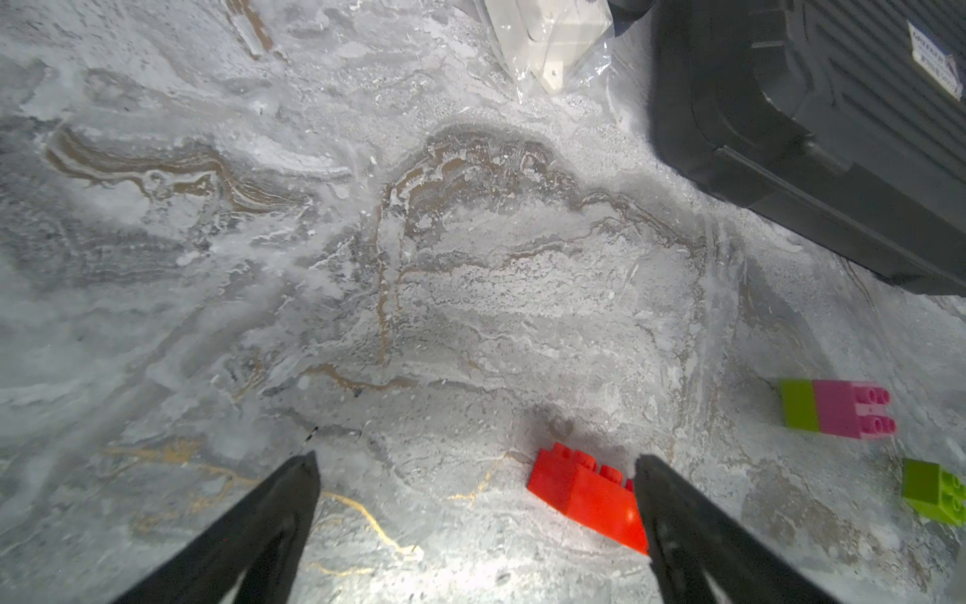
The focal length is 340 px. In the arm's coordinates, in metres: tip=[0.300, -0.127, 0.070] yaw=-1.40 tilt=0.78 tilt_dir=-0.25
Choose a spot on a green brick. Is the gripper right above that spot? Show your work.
Green brick: pixel (796, 388)
Where the gripper would land: (425, 438)
Offset right in the picture ≈ 0.255 m
Offset up in the picture ≈ 0.014 m
Picture right, in the arm's axes = (cos(yaw), sin(yaw)) = (cos(-1.40), sin(-1.40)) = (0.170, -0.985)
Picture up, in the arm's axes = (-sin(yaw), cos(yaw)) = (0.985, 0.170)
Move = offset right · picture right + offset up · picture up = 0.255 · (0.170, -0.985) + 0.014 · (0.985, 0.170) = (0.057, -0.249) m
Target = tip + move = (0.300, -0.127) + (0.057, -0.249) = (0.357, -0.376) m
Distance to move = √(0.057² + (-0.249)²) = 0.255 m
Lined up (within 0.02 m)? 0.255 ≥ 0.02, so no
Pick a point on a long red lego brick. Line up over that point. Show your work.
Long red lego brick: pixel (591, 498)
Where the gripper would land: (425, 438)
Offset right in the picture ≈ 0.063 m
Offset up in the picture ≈ -0.021 m
Picture right, in the arm's axes = (cos(yaw), sin(yaw)) = (cos(-1.40), sin(-1.40)) = (0.170, -0.985)
Picture up, in the arm's axes = (-sin(yaw), cos(yaw)) = (0.985, 0.170)
Move = offset right · picture right + offset up · picture up = 0.063 · (0.170, -0.985) + (-0.021) · (0.985, 0.170) = (-0.010, -0.066) m
Target = tip + move = (0.300, -0.127) + (-0.010, -0.066) = (0.290, -0.193) m
Distance to move = √((-0.010)² + (-0.066)²) = 0.067 m
Lined up before the move (within 0.02 m)? 0.067 ≥ 0.02, so no
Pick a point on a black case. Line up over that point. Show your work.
Black case: pixel (806, 122)
Where the gripper would land: (425, 438)
Offset right in the picture ≈ 0.183 m
Offset up in the picture ≈ 0.146 m
Picture right, in the arm's axes = (cos(yaw), sin(yaw)) = (cos(-1.40), sin(-1.40)) = (0.170, -0.985)
Picture up, in the arm's axes = (-sin(yaw), cos(yaw)) = (0.985, 0.170)
Move = offset right · picture right + offset up · picture up = 0.183 · (0.170, -0.985) + 0.146 · (0.985, 0.170) = (0.175, -0.155) m
Target = tip + move = (0.300, -0.127) + (0.175, -0.155) = (0.475, -0.282) m
Distance to move = √(0.175² + (-0.155)²) = 0.234 m
Lined up before the move (within 0.02 m)? 0.234 ≥ 0.02, so no
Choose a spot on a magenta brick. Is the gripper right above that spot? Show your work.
Magenta brick: pixel (850, 403)
Where the gripper would land: (425, 438)
Offset right in the picture ≈ 0.250 m
Offset up in the picture ≈ 0.008 m
Picture right, in the arm's axes = (cos(yaw), sin(yaw)) = (cos(-1.40), sin(-1.40)) = (0.170, -0.985)
Picture up, in the arm's axes = (-sin(yaw), cos(yaw)) = (0.985, 0.170)
Move = offset right · picture right + offset up · picture up = 0.250 · (0.170, -0.985) + 0.008 · (0.985, 0.170) = (0.050, -0.245) m
Target = tip + move = (0.300, -0.127) + (0.050, -0.245) = (0.350, -0.372) m
Distance to move = √(0.050² + (-0.245)²) = 0.250 m
Lined up (within 0.02 m)? 0.250 ≥ 0.02, so no
